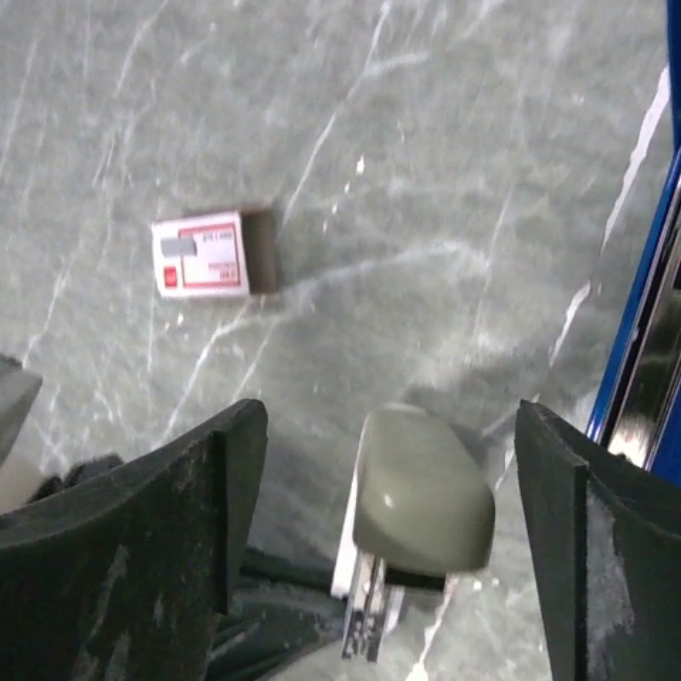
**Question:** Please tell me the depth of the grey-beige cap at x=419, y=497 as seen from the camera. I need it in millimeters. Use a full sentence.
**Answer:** The distance from the camera to the grey-beige cap at x=419, y=497 comes out to 125mm.

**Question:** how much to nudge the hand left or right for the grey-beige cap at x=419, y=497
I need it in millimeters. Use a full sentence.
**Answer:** In the left-right direction, the grey-beige cap at x=419, y=497 is displaced from the claw by 7mm right.

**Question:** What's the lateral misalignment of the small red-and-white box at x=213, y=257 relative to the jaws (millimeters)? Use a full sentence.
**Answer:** The sideways correction needed to align the end effector with the small red-and-white box at x=213, y=257 is 85mm left.

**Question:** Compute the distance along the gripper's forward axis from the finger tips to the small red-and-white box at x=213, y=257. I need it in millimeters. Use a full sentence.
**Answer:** Only counting the approach direction, the small red-and-white box at x=213, y=257 is forward of the fingertip plane by 123mm.

